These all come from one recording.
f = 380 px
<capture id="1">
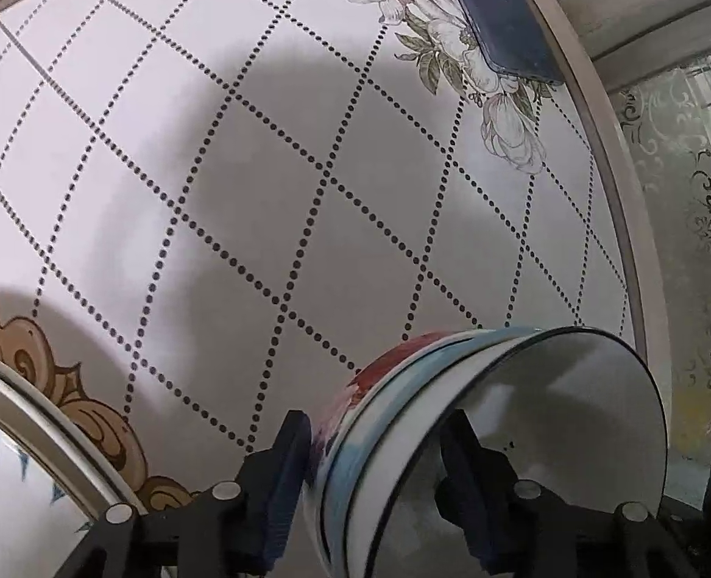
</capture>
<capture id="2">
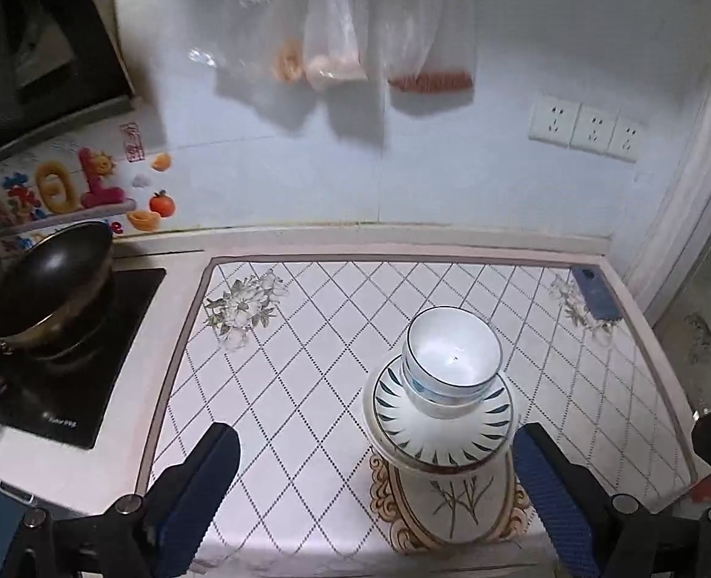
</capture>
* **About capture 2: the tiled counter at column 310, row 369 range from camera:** 55 centimetres
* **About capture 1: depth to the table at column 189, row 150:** 15 centimetres
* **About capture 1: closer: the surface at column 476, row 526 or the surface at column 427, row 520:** the surface at column 476, row 526
